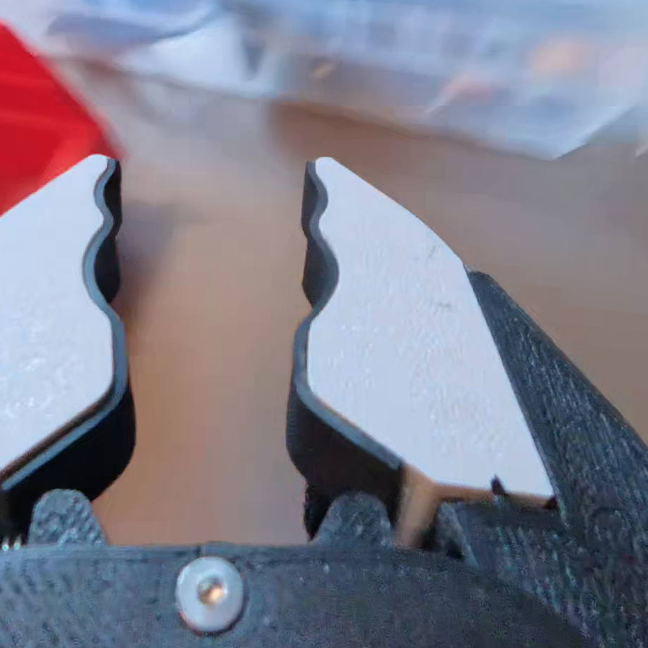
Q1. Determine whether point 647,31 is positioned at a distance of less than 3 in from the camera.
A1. no

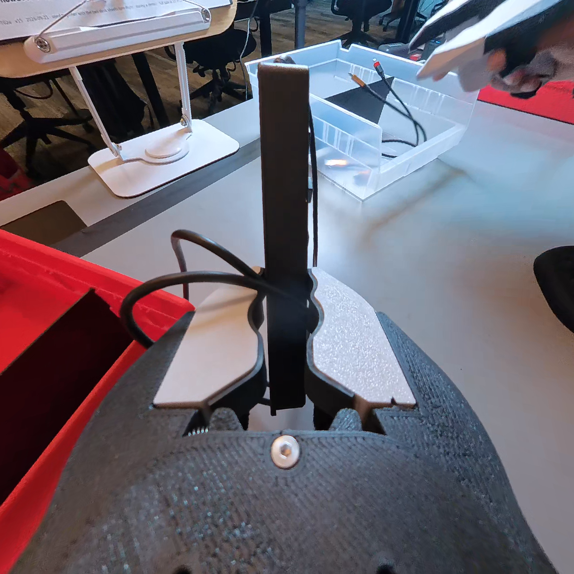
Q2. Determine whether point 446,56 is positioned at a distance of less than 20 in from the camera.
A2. yes

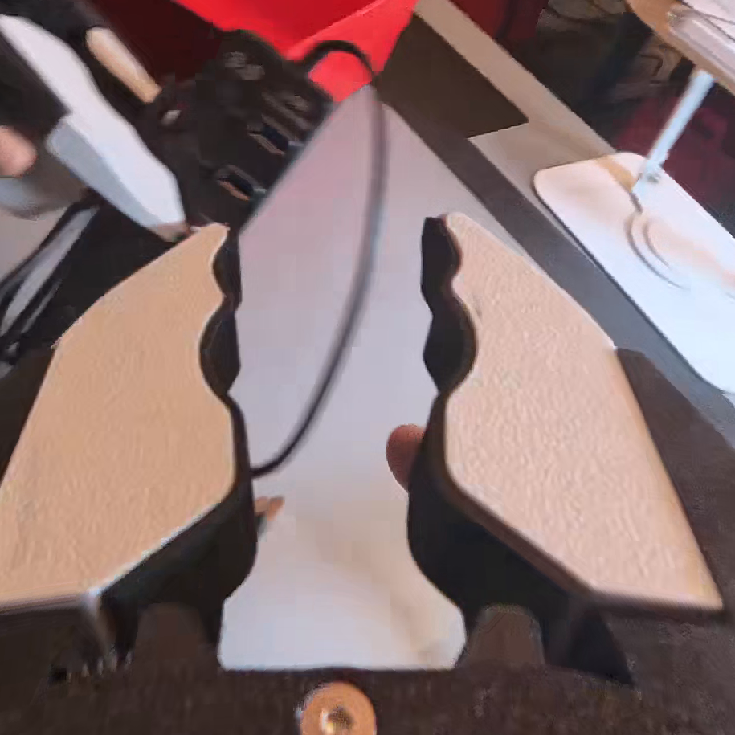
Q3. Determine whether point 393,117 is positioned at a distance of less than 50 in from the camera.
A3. yes

